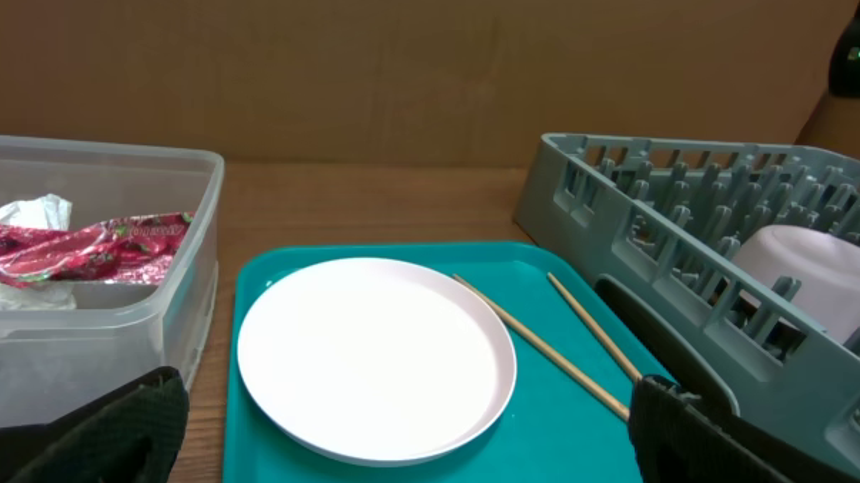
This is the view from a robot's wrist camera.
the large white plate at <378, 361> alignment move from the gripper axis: left by 2.2 cm; down by 15.1 cm
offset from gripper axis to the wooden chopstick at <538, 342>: right by 10.0 cm; down by 16.6 cm
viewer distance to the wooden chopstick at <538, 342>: 36.1 cm
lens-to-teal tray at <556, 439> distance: 29.2 cm
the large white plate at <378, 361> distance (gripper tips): 23.5 cm
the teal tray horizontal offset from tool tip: right by 9.3 cm
